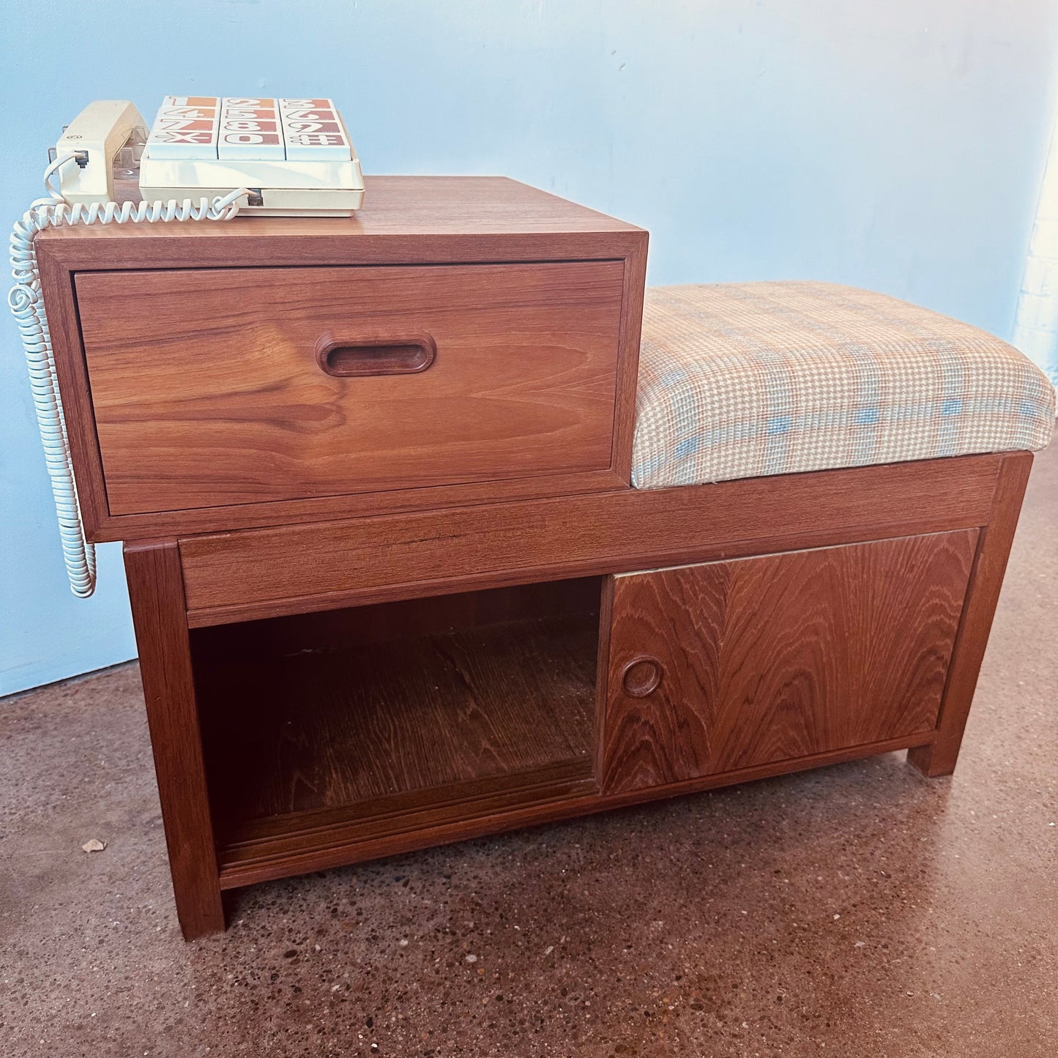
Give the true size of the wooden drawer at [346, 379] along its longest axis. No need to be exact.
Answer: Roughly 395 millimetres at its longest.
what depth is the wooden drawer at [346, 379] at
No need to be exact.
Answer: 1119 millimetres from the camera.
